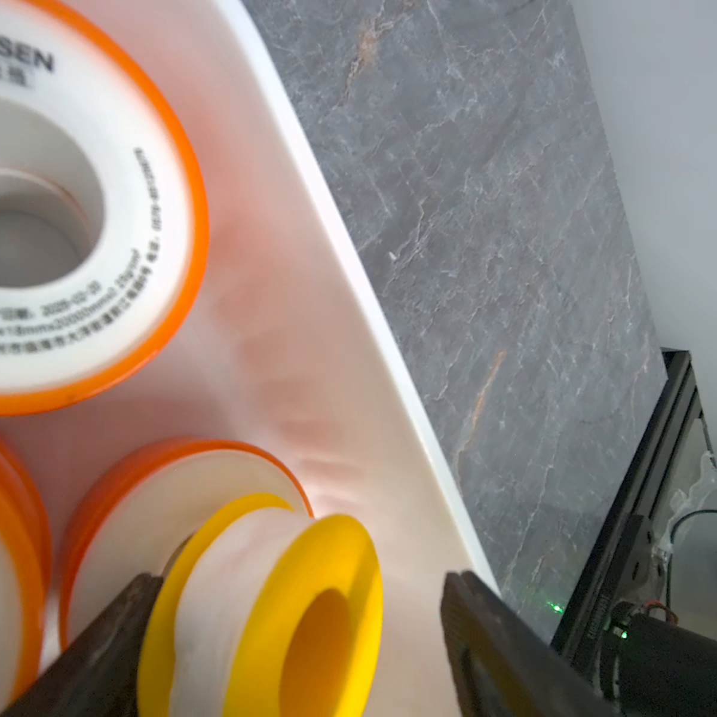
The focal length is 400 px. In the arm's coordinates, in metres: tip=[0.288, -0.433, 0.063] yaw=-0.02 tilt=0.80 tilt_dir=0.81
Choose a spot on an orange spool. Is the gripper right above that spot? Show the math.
Orange spool: at (167, 497)
Where the gripper would land: (303, 589)
Offset right in the picture ≈ -0.026 m
Offset up in the picture ≈ 0.019 m
Picture right, in the arm's axes = (cos(yaw), sin(yaw)) = (cos(-0.02), sin(-0.02)) = (1.000, -0.020)
Picture up, in the arm's axes = (-sin(yaw), cos(yaw)) = (0.020, 1.000)
Move = offset right * picture right + offset up * picture up = -0.026 * (1.000, -0.020) + 0.019 * (0.020, 1.000) = (-0.026, 0.020) m
New position = tip + move = (0.288, -0.433) + (-0.026, 0.020) = (0.262, -0.413) m
Length of the move = sqrt((-0.026)^2 + 0.020^2) = 0.033 m
Lined up (within 0.02 m)? 0.033 >= 0.02, so no
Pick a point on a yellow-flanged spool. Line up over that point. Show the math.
Yellow-flanged spool: at (266, 613)
Where the gripper would land: (303, 589)
Offset right in the picture ≈ -0.019 m
Offset up in the picture ≈ 0.006 m, after correcting for the viewing angle (in raw pixels, the point is below the landing spot)
Picture right, in the arm's axes = (cos(yaw), sin(yaw)) = (cos(-0.02), sin(-0.02)) = (1.000, -0.020)
Picture up, in the arm's axes = (-sin(yaw), cos(yaw)) = (0.020, 1.000)
Move = offset right * picture right + offset up * picture up = -0.019 * (1.000, -0.020) + 0.006 * (0.020, 1.000) = (-0.019, 0.006) m
New position = tip + move = (0.288, -0.433) + (-0.019, 0.006) = (0.269, -0.427) m
Length of the move = sqrt((-0.019)^2 + 0.006^2) = 0.01992 m
Lined up already (within 0.02 m)? 0.01992 < 0.02, so yes
